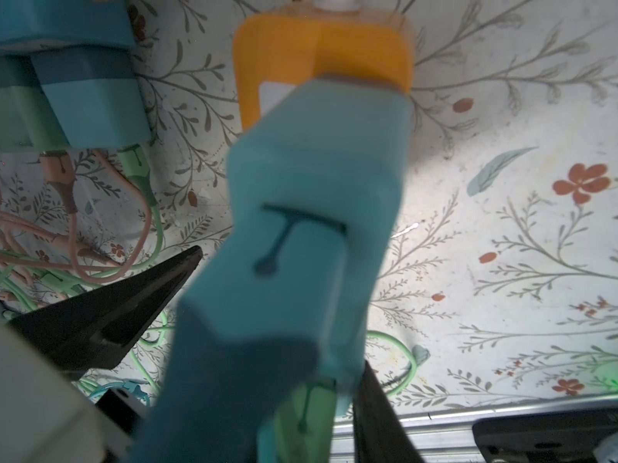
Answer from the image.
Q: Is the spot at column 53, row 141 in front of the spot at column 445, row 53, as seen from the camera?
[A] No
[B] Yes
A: A
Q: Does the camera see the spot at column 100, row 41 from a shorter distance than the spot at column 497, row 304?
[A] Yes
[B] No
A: A
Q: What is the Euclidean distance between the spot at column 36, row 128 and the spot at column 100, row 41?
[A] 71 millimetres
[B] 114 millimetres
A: A
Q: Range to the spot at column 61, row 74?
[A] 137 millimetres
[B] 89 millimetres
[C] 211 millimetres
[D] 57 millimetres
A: A
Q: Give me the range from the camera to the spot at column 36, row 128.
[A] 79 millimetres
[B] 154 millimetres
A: B
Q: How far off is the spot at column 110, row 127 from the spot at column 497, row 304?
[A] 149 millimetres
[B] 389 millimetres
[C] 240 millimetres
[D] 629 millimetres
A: C
